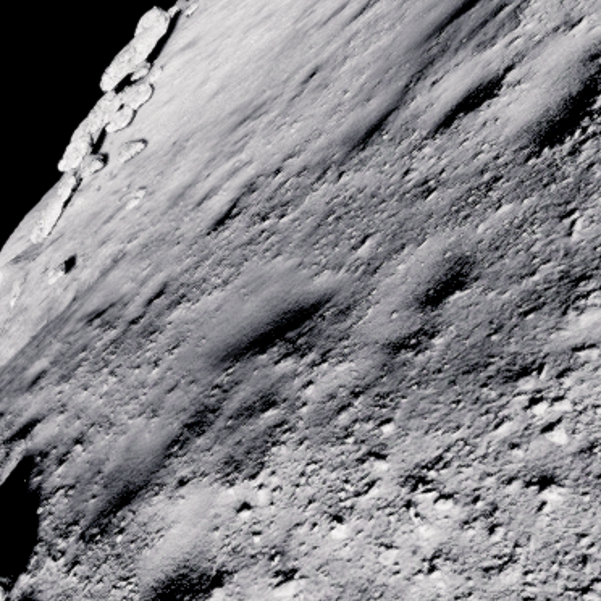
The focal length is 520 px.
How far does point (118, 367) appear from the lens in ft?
18.2

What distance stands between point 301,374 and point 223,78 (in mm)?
9952

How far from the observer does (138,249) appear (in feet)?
26.8

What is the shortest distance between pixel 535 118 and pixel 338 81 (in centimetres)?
389

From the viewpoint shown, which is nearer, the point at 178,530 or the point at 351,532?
the point at 351,532

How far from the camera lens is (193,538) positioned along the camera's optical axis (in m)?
2.99

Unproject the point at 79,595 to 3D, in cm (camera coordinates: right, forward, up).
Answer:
(-153, 333, -204)

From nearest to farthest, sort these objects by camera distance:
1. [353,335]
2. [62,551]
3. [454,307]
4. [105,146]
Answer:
[454,307] < [353,335] < [62,551] < [105,146]

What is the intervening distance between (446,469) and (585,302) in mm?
947

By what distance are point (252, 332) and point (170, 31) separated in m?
17.0

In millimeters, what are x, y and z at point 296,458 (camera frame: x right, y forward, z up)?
(-40, 2896, -882)

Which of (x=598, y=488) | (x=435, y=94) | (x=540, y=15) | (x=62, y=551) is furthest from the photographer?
(x=435, y=94)

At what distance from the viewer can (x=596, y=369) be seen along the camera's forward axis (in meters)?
2.22

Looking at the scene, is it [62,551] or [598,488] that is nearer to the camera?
[598,488]

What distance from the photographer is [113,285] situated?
768 centimetres

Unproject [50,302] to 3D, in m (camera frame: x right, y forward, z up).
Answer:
(-5.43, 10.50, -0.05)

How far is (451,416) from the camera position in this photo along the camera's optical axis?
2475 mm

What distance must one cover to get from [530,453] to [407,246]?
5.97 feet

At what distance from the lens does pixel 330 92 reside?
276 inches

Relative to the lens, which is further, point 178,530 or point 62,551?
point 62,551

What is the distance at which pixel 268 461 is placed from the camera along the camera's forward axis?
3016mm

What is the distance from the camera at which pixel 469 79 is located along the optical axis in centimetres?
463

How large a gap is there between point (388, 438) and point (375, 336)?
2.52ft
